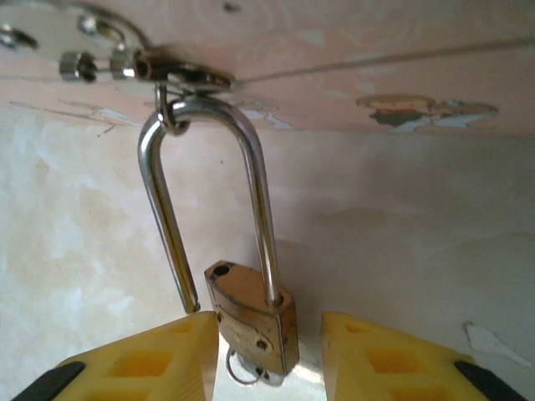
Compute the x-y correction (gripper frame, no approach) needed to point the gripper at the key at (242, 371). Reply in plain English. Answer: The alignment correction needed for the key at (242, 371) in the gripper's own frame is 0.9 cm left and 3.1 cm down.
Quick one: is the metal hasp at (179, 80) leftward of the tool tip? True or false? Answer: true
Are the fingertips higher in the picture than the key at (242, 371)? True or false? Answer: True.
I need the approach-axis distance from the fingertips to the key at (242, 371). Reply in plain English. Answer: In the gripper's forward direction, the gap from the tips to the key at (242, 371) measures 1.0 cm.
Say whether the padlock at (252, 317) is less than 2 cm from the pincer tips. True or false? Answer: true
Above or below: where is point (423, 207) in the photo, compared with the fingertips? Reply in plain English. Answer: In the photo, point (423, 207) is above the fingertips.
